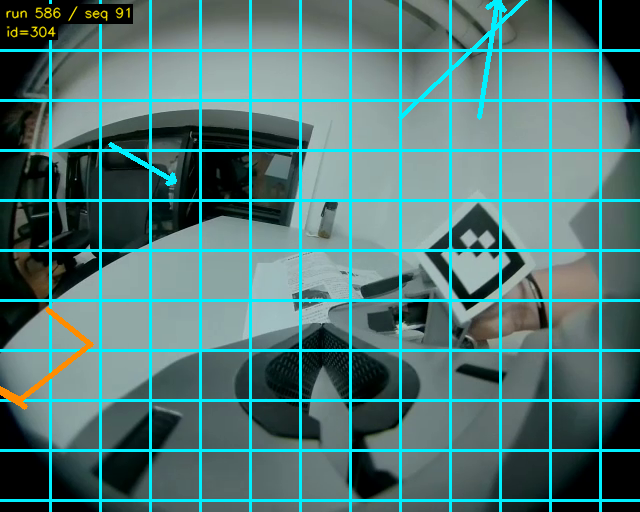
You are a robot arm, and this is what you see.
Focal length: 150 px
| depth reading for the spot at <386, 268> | 55 cm |
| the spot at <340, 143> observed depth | 77 cm |
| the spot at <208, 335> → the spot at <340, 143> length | 102 cm |
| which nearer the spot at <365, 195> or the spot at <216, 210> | the spot at <365, 195> |
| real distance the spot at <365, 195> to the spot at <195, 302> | 98 cm |
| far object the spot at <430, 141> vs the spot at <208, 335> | the spot at <430, 141> |
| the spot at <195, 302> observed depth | 19 cm |
